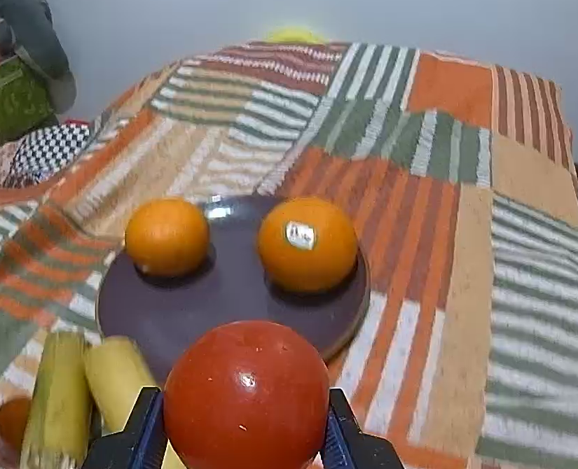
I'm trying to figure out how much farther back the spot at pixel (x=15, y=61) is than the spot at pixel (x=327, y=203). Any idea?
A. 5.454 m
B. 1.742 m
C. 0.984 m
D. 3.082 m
C. 0.984 m
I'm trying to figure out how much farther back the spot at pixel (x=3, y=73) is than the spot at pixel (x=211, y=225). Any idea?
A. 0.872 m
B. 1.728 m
A. 0.872 m
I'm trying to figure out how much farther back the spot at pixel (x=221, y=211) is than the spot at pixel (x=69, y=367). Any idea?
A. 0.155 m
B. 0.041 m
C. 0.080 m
A. 0.155 m
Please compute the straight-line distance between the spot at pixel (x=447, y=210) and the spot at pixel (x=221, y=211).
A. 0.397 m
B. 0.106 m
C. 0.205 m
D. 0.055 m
C. 0.205 m
